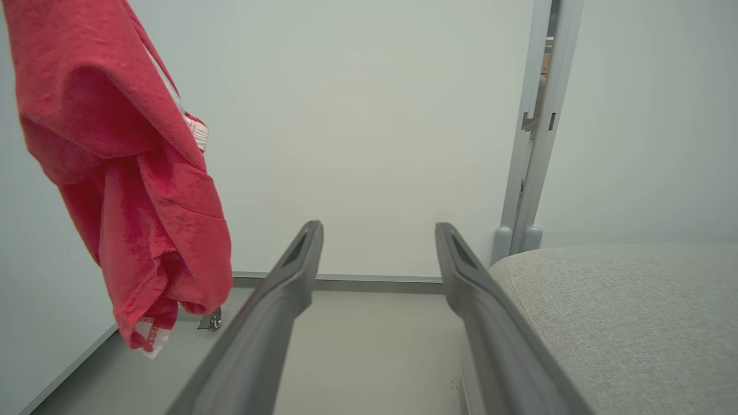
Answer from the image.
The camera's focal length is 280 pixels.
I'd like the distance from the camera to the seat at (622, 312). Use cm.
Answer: The camera is 28.1 centimeters from the seat at (622, 312).
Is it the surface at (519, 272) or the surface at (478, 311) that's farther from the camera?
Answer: Farther: the surface at (519, 272)
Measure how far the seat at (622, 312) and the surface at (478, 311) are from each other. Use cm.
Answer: It comes to 30.7 centimeters.
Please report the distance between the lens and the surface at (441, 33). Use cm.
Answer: It's roughly 53.8 centimeters from the lens.
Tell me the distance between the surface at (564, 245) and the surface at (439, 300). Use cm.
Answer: My estimate is 33.1 centimeters.
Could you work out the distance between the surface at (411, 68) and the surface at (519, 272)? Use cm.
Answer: It comes to 43.6 centimeters.
